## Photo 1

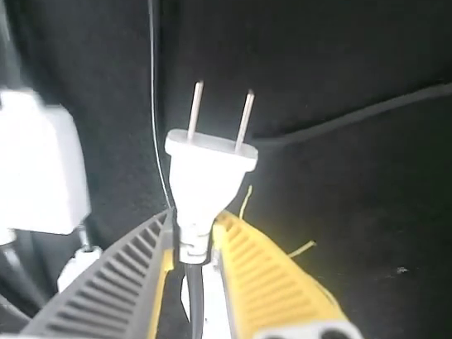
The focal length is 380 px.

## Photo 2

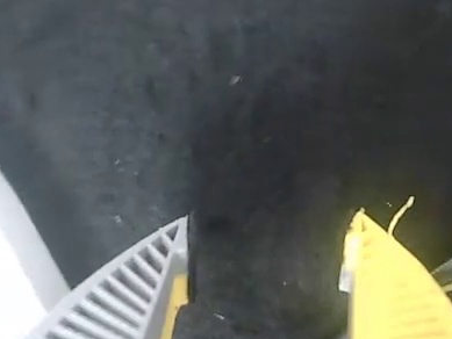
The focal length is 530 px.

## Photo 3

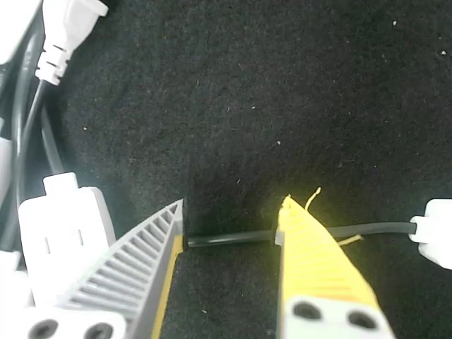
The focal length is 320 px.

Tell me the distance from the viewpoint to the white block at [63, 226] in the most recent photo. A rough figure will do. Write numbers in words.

twelve centimetres

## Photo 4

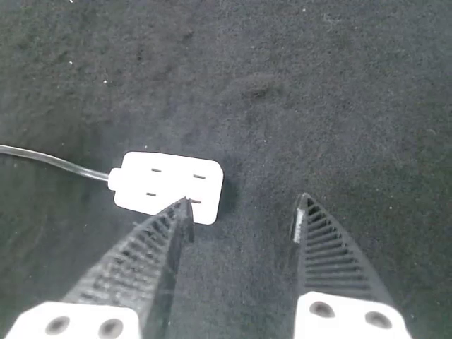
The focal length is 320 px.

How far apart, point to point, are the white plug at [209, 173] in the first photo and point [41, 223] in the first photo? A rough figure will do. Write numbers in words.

eight centimetres

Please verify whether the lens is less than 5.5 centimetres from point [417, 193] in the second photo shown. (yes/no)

no

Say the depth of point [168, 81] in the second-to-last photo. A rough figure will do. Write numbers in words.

fourteen centimetres

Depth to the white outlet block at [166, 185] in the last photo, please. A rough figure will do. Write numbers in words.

fifteen centimetres

